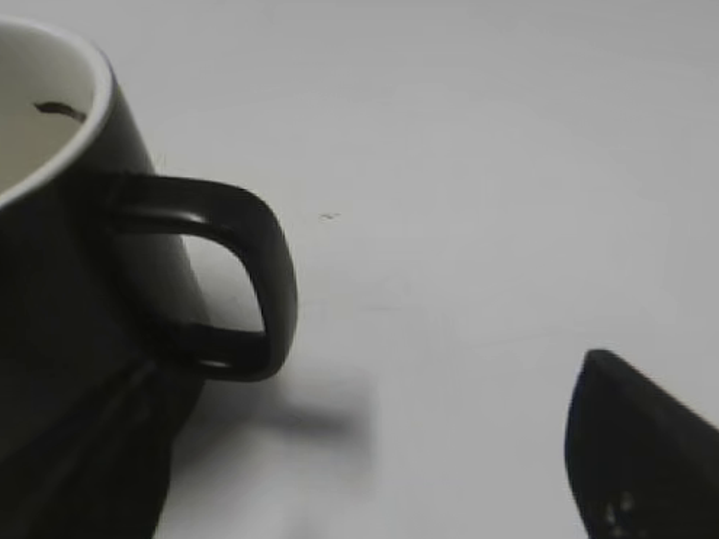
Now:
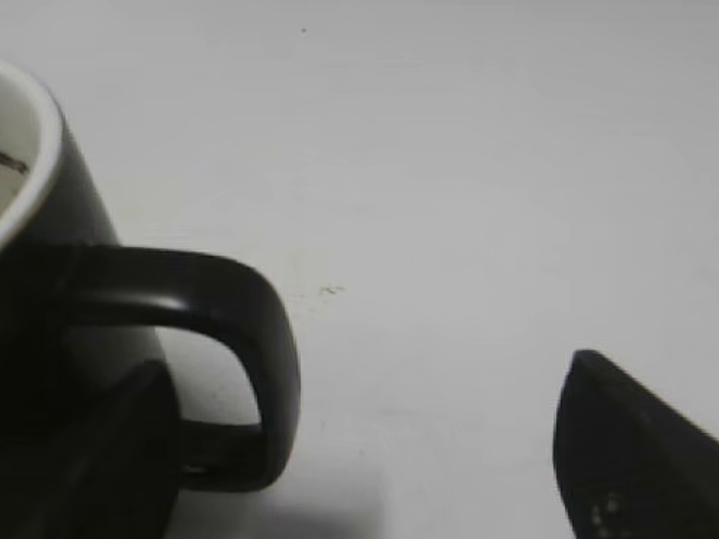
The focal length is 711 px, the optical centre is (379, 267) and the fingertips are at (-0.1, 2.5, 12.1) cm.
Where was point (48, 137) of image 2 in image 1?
[101, 90]
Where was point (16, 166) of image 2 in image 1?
[78, 116]
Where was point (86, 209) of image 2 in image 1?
[130, 146]
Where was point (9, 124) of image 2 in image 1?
[71, 81]
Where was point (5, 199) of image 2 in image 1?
[63, 139]
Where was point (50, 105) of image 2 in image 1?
[103, 64]
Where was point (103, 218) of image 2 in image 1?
[144, 153]
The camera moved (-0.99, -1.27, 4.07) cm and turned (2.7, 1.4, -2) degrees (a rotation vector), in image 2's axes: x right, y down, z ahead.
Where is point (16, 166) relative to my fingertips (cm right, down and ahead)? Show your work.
Match in image 1: (78, 116)
Lens distortion: small
With the camera's turn undone = (78, 116) rotated by (-2.7, -1.4, 2) degrees = (65, 139)
Shift in x = 65 - 16 = 49 px
Pixels from centre = 65 - 379 = -314 px
Depth = (focal length * move right - pixels from centre * move ahead) / shift = (711 * (-0.99) - (-314) * 4.07) / 49 = (-703.89 - (-1277.98)) / 49 = 574.09 / 49 = 11.7 cm
Right of the camera = (x - centre x) * depth / focal length = (16 - 379) * 11.7 / 711 = -6.0 cm
Down from the camera = (y - centre y) * depth / focal length = (166 - 267) * 11.7 / 711 = -1.7 cm
Offset = (right, down, depth) - fingertips = (-6.0, -1.7, 11.7) - (-0.1, 2.5, 12.1) = (-5.9, -4.2, -0.4) cm
Would the fingertips close on that exact spot? no
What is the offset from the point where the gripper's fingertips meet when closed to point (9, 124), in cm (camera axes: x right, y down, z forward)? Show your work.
Match in image 1: (71, 81)
Lens distortion: small
With the camera's turn undone = (71, 81) rotated by (-2.7, -1.4, 2) degrees = (60, 104)
Shift in x = 60 - 9 = 51 px
Pixels from centre = 60 - 379 = -319 px
Depth = (focal length * move right - pixels from centre * move ahead) / shift = (711 * (-0.99) - (-319) * 4.07) / 51 = (-703.89 - (-1298.33)) / 51 = 594.44 / 51 = 11.7 cm
Right of the camera = (x - centre x) * depth / focal length = (9 - 379) * 11.7 / 711 = -6.1 cm
Down from the camera = (y - centre y) * depth / focal length = (124 - 267) * 11.7 / 711 = -2.4 cm
Offset = (right, down, depth) - fingertips = (-6.1, -2.4, 11.7) - (-0.1, 2.5, 12.1) = (-6.0, -4.9, -0.4) cm
Would the fingertips close on that exact spot? no
